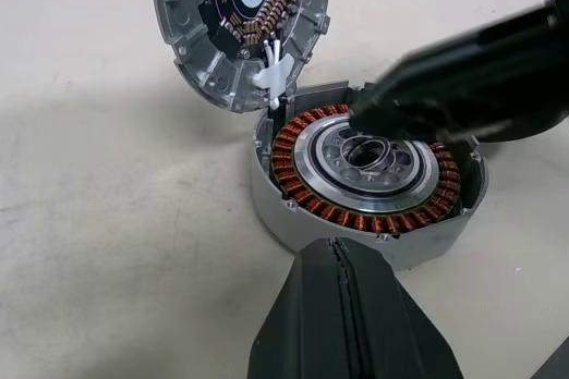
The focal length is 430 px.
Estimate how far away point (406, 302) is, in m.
0.07
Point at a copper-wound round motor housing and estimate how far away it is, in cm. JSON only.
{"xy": [407, 204], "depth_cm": 15.8}
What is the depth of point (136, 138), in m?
0.20
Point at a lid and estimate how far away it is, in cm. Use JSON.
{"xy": [244, 19], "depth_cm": 16.0}
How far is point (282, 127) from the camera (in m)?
0.18
